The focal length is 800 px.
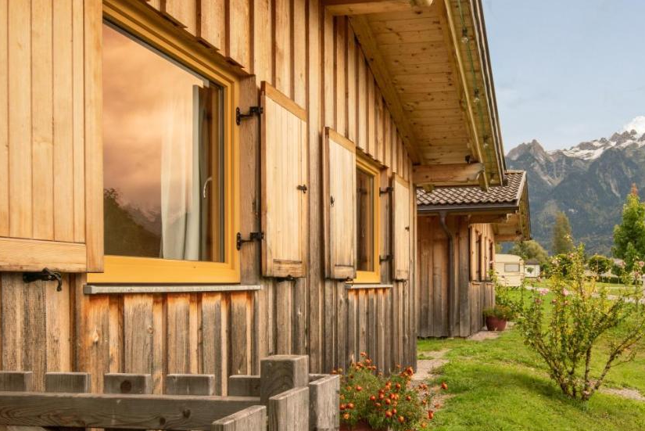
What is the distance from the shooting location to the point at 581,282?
8.64 metres

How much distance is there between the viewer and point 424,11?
6835 millimetres

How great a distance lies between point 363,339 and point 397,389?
5.00ft

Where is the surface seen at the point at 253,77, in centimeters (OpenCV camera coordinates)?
(-41, -82, 475)

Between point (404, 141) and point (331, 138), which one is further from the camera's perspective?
point (404, 141)

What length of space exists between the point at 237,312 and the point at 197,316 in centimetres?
51

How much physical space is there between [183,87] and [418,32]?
367 centimetres

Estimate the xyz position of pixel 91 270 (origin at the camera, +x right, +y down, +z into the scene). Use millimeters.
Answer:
(-835, 196, 2977)

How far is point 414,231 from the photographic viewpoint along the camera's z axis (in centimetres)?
1051

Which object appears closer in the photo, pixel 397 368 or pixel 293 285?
pixel 293 285

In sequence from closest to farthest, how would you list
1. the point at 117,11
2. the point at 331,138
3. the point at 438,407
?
the point at 117,11 < the point at 331,138 < the point at 438,407

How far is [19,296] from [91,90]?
0.81 m

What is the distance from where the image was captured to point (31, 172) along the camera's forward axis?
8.71 ft

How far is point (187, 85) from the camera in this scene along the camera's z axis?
13.8 ft

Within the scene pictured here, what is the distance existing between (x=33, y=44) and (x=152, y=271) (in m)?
1.32

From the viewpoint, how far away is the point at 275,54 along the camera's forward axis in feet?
16.8

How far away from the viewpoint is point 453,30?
280 inches

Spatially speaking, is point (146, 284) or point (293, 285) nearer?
point (146, 284)

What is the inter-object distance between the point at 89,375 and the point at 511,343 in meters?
12.5

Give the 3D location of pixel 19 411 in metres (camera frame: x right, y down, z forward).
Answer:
(-0.80, 0.52, 2.20)

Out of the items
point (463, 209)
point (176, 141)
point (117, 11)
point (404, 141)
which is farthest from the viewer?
point (463, 209)

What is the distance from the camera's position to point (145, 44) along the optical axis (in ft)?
12.4

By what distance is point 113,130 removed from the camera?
11.7 feet
